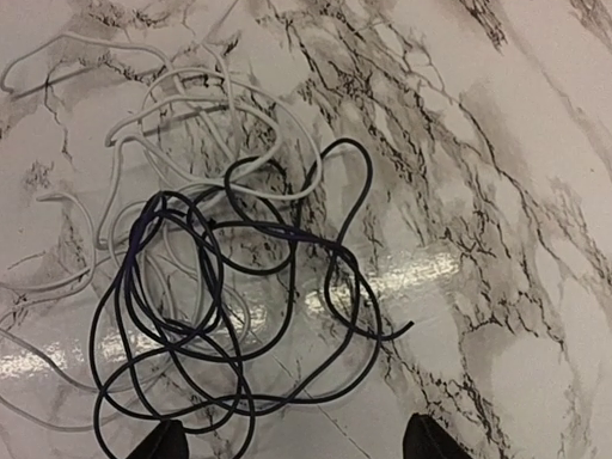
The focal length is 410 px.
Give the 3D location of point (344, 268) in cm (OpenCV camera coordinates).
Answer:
(1.5, 1.5, 16.1)

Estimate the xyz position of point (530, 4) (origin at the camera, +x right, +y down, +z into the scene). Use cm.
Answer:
(13.4, -13.4, 19.6)

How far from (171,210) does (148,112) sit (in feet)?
0.175

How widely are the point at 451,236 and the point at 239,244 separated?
87 mm

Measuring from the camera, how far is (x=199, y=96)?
171 mm

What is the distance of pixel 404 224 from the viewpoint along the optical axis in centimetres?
16.5

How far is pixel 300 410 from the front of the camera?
0.489 feet

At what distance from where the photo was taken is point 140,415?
14.3cm

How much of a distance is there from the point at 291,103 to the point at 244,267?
2.87 inches

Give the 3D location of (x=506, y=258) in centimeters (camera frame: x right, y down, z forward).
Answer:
(8.7, 1.3, 16.5)

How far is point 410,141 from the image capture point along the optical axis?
0.173 metres

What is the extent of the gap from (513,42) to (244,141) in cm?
15.3

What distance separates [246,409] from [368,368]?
4.9 centimetres

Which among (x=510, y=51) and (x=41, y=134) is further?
(x=510, y=51)

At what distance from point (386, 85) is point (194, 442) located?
17.3 cm

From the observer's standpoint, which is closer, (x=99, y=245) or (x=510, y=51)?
(x=99, y=245)

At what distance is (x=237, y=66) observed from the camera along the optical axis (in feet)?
0.576

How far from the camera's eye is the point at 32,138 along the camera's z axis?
0.165 metres

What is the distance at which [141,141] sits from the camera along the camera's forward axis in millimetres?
167

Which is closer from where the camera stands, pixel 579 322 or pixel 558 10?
pixel 579 322

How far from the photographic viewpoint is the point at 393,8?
7.37 inches
